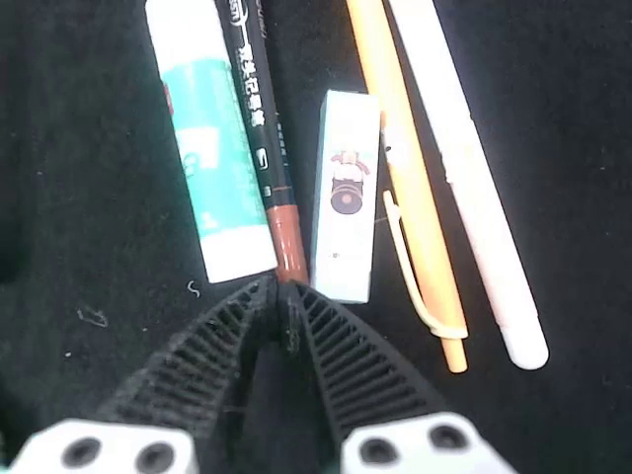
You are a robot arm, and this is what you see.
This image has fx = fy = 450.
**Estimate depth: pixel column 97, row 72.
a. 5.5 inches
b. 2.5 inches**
a.

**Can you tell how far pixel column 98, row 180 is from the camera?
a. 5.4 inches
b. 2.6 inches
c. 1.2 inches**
a.

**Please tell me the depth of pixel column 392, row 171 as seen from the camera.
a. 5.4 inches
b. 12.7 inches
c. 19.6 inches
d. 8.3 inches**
a.

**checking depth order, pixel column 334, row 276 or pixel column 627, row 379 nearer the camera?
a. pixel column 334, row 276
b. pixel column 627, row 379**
a.

